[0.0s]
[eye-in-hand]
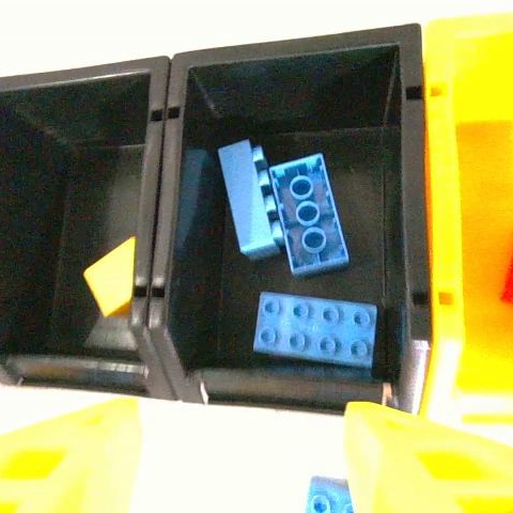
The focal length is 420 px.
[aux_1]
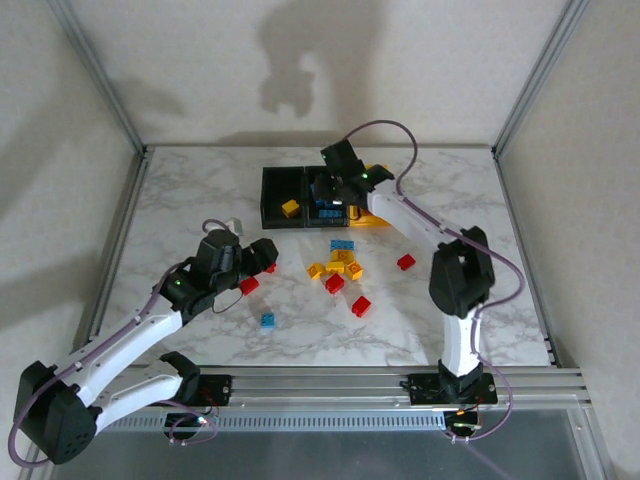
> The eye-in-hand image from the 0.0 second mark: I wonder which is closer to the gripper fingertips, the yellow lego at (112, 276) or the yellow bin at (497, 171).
yellow lego
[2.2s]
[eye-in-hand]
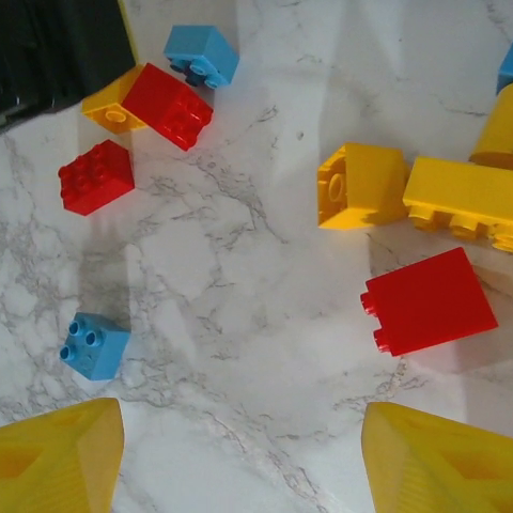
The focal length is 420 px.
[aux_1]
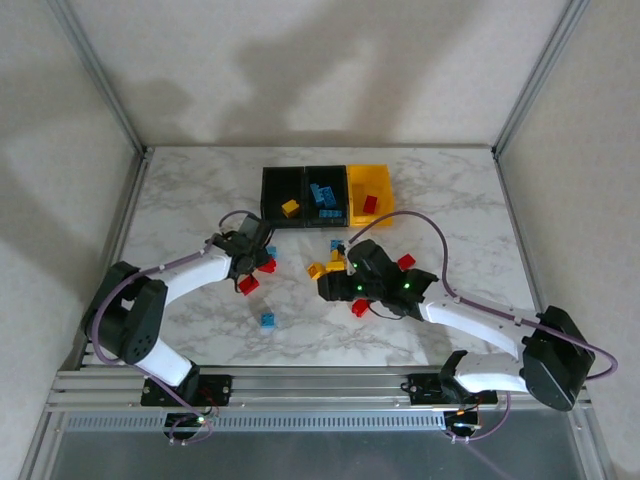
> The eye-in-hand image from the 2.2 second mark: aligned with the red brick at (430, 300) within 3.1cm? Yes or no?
No
